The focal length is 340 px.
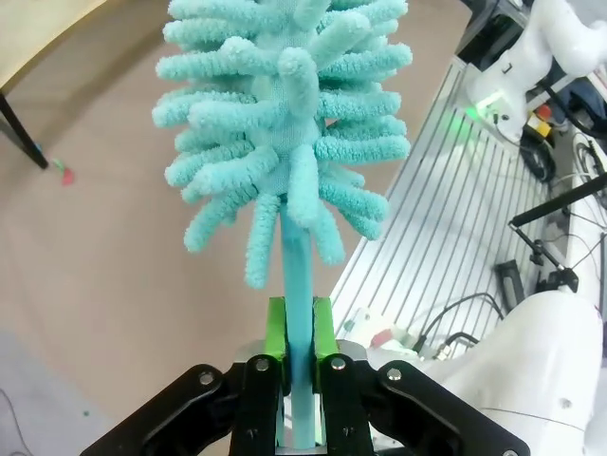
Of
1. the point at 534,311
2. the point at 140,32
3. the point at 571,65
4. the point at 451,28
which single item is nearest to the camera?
the point at 534,311

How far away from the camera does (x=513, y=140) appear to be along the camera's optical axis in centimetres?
82.4

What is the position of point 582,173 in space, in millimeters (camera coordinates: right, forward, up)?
(838, 784, 180)

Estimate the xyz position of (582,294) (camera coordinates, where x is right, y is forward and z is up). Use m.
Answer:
(0.694, 0.649, -0.151)

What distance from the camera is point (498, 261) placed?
71.0cm

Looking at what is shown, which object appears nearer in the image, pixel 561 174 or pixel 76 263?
pixel 76 263

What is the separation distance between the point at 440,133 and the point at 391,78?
26.3 centimetres

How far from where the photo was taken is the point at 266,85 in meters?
0.08

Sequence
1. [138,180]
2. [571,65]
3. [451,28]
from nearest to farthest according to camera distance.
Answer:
1. [138,180]
2. [571,65]
3. [451,28]

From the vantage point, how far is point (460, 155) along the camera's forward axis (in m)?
0.76

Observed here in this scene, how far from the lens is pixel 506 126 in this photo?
80.1cm

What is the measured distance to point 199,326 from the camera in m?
0.37

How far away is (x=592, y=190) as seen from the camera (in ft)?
1.41

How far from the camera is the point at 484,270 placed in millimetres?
689

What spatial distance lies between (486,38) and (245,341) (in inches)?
100.38

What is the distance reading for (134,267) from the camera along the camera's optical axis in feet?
1.19

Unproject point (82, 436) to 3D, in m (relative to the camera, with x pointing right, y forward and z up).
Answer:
(-0.258, 0.290, -0.236)

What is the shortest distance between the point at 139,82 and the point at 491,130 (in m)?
0.84

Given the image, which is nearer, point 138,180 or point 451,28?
point 138,180

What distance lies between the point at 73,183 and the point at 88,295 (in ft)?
0.47

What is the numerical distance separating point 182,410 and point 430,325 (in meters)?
0.61

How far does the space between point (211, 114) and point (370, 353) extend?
0.51 meters
